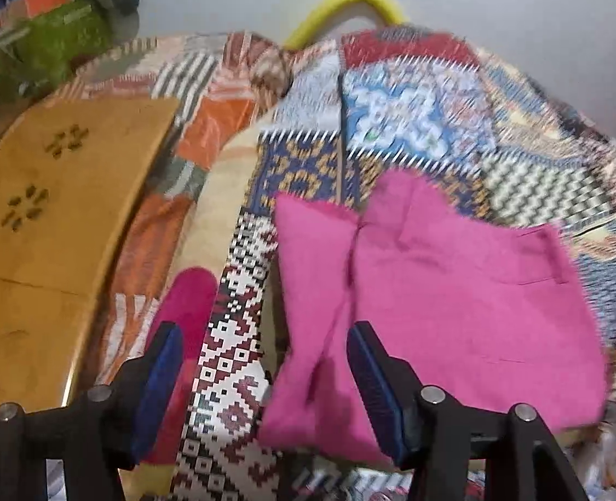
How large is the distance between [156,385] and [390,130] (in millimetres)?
374

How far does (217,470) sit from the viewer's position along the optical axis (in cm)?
17.2

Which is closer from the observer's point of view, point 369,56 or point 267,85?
point 369,56

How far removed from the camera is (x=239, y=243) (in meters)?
0.289

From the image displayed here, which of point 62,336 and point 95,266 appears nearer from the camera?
point 62,336

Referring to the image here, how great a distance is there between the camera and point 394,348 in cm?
16.4

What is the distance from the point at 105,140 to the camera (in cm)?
39.7

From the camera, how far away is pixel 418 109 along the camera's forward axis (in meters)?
0.392

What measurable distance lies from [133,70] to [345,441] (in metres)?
0.731

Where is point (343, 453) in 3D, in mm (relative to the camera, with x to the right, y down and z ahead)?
(20, 97, 140)

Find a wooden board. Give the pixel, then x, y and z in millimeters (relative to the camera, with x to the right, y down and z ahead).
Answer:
[44, 230], at (-301, -22, 299)

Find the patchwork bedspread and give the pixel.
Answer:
[416, 126]

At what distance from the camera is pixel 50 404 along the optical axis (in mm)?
206

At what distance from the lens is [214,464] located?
0.174 meters

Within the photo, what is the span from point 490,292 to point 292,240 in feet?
0.427

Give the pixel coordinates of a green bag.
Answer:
(55,38)

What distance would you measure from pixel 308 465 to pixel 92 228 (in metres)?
0.313

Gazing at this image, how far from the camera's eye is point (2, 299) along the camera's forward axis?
0.245m

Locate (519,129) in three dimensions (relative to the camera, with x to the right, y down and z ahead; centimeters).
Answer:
(31.2, -16.8, 39.3)

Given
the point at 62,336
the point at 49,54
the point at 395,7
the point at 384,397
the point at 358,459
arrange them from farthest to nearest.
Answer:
the point at 395,7, the point at 49,54, the point at 62,336, the point at 358,459, the point at 384,397

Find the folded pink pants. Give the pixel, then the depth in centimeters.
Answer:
(438,307), 17.8 centimeters
